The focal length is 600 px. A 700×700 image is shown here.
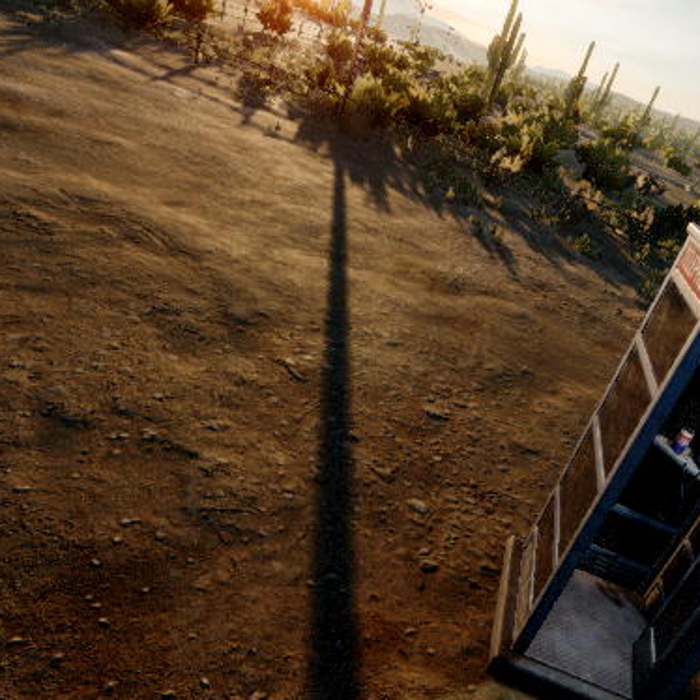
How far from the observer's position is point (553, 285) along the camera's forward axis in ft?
36.6

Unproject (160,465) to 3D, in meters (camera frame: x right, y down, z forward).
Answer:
(-1.30, 0.82, 4.43)

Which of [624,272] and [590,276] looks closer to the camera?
[590,276]

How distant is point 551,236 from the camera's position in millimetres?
14789

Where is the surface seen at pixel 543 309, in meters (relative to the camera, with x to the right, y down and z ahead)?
(3.32, -0.68, 9.83)

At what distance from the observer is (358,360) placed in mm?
6453

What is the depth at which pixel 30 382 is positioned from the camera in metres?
4.84

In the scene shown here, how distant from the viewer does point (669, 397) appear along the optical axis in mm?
2592

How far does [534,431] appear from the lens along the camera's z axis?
20.1 ft

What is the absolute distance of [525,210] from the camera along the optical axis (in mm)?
16858

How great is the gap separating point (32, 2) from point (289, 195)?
47.1 feet

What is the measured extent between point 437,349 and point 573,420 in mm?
1842

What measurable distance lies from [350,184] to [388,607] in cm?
1072

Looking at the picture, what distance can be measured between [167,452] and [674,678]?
3661mm

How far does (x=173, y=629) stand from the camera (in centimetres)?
333

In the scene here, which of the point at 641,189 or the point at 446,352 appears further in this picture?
the point at 641,189

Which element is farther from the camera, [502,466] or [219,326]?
[219,326]

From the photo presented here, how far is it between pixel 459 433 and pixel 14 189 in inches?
233

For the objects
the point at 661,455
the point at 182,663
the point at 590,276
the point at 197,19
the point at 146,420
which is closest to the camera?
the point at 182,663

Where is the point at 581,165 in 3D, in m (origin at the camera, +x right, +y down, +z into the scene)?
(13.54, -10.68, 33.77)

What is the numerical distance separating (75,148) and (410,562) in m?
8.42

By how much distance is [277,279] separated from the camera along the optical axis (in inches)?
303

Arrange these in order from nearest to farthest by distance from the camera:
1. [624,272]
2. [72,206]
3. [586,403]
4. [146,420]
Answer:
[146,420] → [586,403] → [72,206] → [624,272]
